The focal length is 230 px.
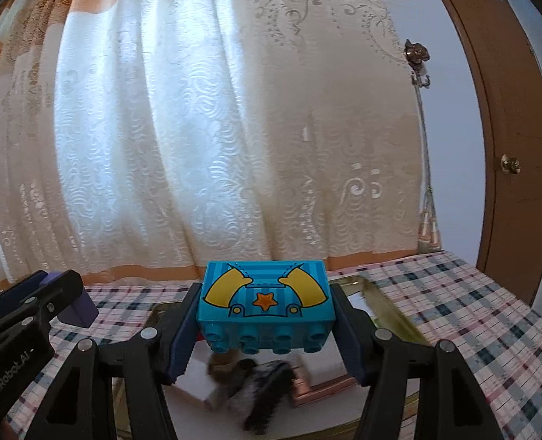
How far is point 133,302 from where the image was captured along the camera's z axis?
1.188 ft

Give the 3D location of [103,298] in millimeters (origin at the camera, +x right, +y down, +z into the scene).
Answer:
(-347, 161, 372)

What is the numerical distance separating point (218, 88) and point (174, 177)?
0.557 feet

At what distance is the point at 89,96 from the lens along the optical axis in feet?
1.115

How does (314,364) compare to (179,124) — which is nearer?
(314,364)

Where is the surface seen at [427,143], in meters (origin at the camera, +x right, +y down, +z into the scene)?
(0.354, -0.175, 0.417)

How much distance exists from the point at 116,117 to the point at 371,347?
19.04 inches

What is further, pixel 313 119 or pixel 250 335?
pixel 313 119

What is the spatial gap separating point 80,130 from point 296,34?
0.463 meters

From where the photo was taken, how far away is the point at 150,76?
318 millimetres

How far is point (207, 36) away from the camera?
0.965ft

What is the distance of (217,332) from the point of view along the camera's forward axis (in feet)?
0.300

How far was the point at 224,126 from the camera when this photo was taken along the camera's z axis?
0.341m

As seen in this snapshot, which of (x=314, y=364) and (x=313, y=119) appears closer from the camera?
(x=314, y=364)

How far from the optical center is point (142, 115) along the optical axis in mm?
327

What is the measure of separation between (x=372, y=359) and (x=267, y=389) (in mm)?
132

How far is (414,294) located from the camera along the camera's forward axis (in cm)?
30.6

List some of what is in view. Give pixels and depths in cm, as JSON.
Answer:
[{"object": "cyan toy brick", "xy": [267, 305], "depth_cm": 10.0}, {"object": "gold-rimmed tray", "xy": [387, 309], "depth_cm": 23.5}]
